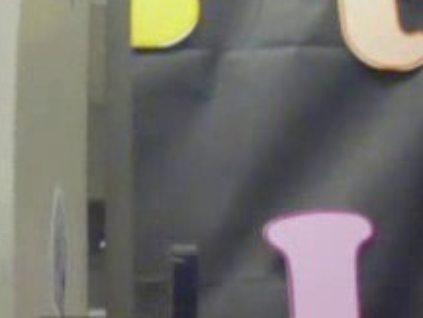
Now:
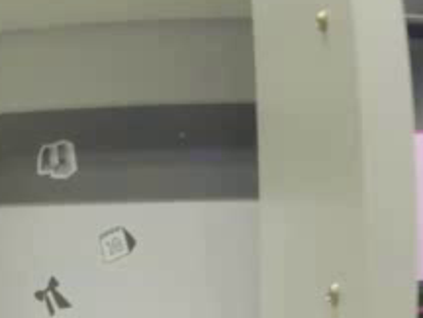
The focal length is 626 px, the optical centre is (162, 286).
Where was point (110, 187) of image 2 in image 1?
out of view
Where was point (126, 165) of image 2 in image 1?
out of view
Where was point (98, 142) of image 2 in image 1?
out of view
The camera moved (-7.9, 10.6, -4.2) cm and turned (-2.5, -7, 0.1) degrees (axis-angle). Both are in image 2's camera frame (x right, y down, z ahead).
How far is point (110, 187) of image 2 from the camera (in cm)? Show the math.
In image 1: out of view, so can't triangulate
Depth ≈ 69.2 cm
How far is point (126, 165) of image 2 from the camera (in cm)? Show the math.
In image 1: out of view, so can't triangulate
Depth ≈ 68.7 cm
